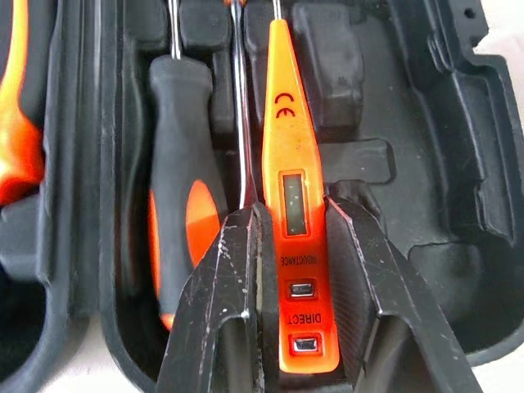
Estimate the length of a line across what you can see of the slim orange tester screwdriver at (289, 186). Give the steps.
Actual span ~ 1.7 cm
Opposite edges: (264, 189), (322, 184)
Span in the image = sqrt((322 - 264)**2 + (189 - 184)**2) = 58 px
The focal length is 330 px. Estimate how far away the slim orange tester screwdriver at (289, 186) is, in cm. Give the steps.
Distance = focal length * actual span / span in the image = 330 * 1.7 / 58 = 9.7 cm
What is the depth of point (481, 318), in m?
0.103
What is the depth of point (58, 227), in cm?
8.9
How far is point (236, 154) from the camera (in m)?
0.113
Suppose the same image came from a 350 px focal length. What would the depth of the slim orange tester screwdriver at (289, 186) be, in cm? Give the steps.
Distance = focal length * actual span / span in the image = 350 * 1.7 / 58 = 10.3 cm
